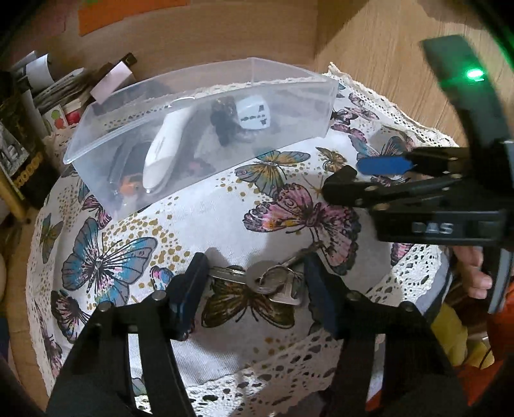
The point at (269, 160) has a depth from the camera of 18.5 cm.
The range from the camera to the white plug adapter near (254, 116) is 15.2 cm.
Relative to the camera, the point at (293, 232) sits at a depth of 13.9 cm.
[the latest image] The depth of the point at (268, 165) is 18.0 cm.
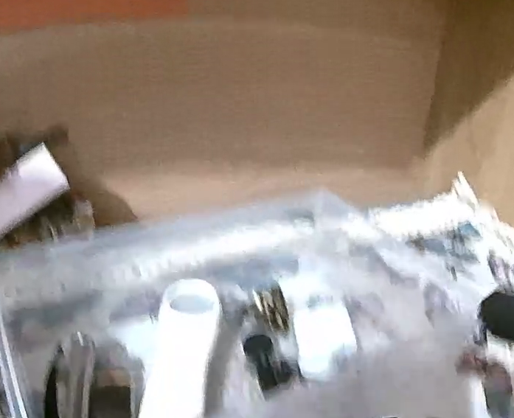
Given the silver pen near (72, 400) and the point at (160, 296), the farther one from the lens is the point at (160, 296).
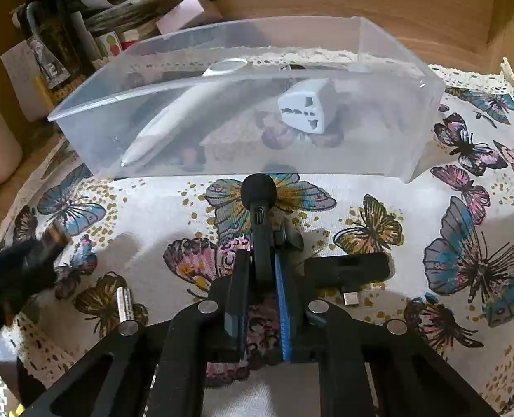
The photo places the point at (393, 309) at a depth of 10.5 cm.
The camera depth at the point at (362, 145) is 13.8 cm.
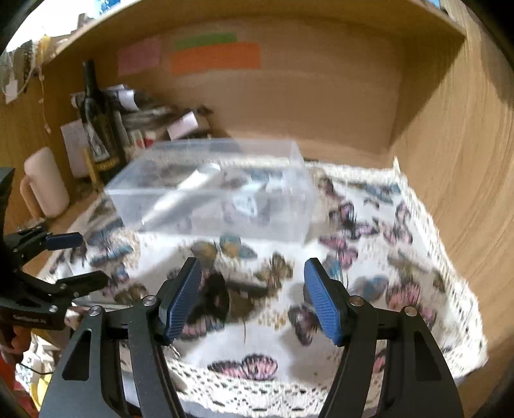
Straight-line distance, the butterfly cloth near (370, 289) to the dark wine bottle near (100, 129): 48.9 cm.
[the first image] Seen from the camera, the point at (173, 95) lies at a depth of 24.6 cm.
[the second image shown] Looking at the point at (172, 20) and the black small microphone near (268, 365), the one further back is the point at (172, 20).
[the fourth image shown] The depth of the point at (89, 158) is 33.3 cm.
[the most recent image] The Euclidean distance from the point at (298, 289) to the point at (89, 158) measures 49.3 cm.
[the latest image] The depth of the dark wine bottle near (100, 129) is 27.3 cm.
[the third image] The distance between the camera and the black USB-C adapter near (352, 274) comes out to 11.9 cm.
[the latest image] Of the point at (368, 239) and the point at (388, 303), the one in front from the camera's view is the point at (388, 303).
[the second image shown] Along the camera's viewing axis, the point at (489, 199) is 47.1 cm out.
